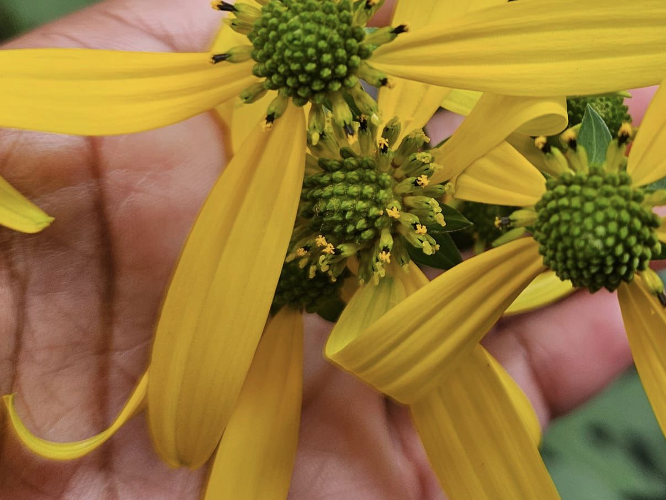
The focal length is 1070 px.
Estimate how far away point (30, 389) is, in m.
0.178
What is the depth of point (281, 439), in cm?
16.2
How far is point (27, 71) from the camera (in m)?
0.145
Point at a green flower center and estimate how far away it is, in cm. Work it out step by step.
Location: (369, 205)
Endpoints: (303, 265), (429, 150)
Size in the image = sqrt((429 - 303)^2 + (265 - 150)^2) = 171 px
Actual size ≈ 2.4 cm
Depth = focal length * actual size / size in the image = 1070 * 2.4 / 171 = 15.0 cm
